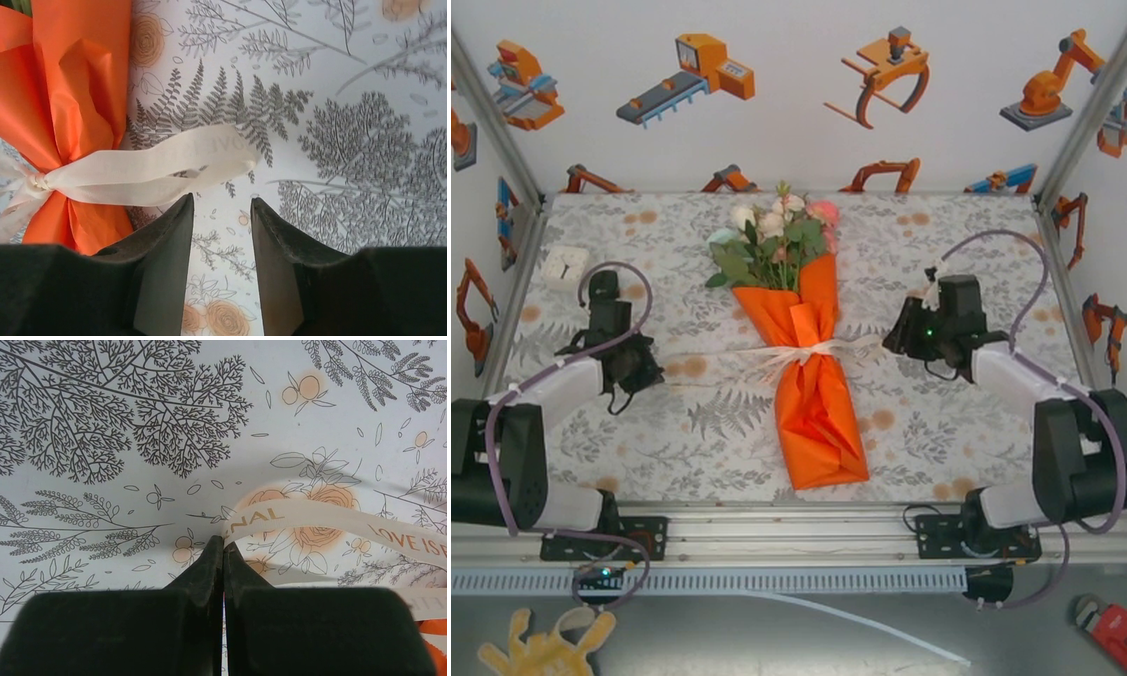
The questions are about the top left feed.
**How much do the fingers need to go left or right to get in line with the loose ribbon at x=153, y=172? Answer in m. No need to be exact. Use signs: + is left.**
0.04

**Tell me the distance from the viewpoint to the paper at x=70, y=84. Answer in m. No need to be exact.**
0.17

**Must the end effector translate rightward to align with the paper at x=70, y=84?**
No

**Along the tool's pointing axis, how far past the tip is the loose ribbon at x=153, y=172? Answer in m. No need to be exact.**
0.03

